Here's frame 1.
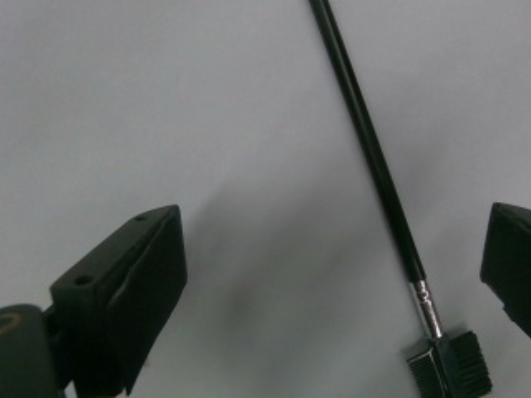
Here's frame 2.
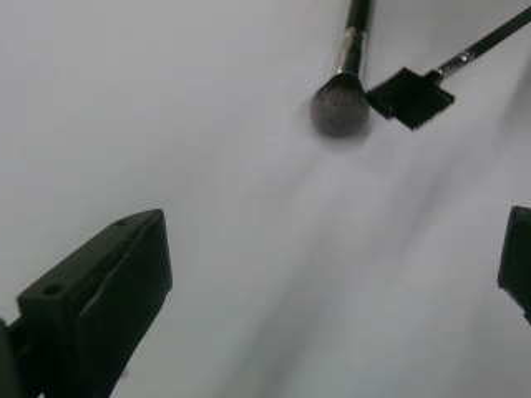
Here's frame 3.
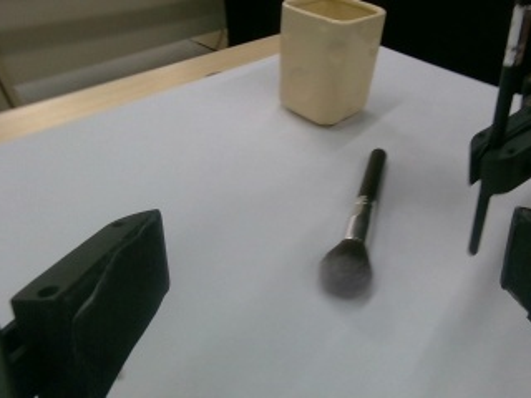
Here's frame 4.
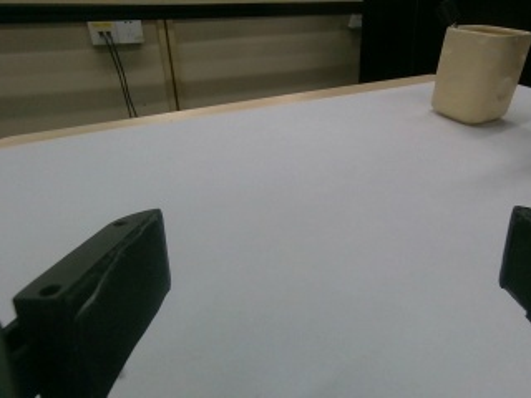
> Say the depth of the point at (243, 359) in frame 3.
8.0 inches
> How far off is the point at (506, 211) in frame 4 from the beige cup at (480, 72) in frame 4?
8.2 inches
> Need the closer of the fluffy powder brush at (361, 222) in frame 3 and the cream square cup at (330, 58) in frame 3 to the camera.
The fluffy powder brush
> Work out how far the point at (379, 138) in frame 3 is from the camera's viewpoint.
14.5 inches
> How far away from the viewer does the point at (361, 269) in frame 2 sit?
6.8 inches
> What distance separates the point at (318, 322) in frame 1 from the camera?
4.7 inches
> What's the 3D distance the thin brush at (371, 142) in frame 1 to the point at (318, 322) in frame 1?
2.5 inches
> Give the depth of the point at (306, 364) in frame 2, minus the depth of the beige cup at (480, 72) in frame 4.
-9.8 inches
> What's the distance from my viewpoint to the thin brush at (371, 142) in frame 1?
4.5 inches
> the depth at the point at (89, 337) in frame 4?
2.6 inches
